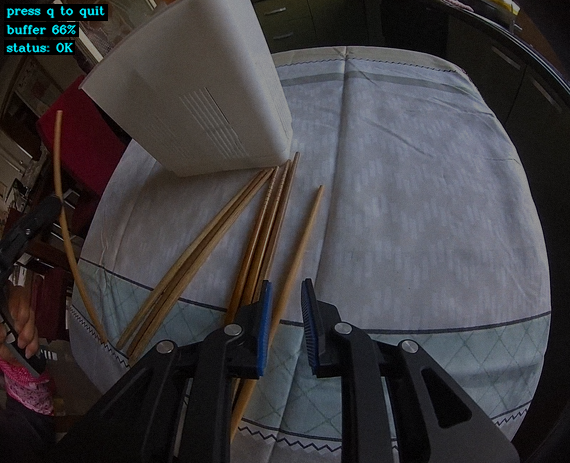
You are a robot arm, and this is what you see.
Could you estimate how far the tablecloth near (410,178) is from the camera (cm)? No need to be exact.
15 cm
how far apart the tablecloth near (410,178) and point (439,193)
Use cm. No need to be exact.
3 cm
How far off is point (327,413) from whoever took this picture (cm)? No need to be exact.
11 cm
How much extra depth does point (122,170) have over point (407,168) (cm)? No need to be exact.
14 cm
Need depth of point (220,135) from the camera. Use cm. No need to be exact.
15 cm
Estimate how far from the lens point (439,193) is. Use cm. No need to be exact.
14 cm
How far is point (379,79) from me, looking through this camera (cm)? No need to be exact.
21 cm
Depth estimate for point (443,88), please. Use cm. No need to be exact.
18 cm
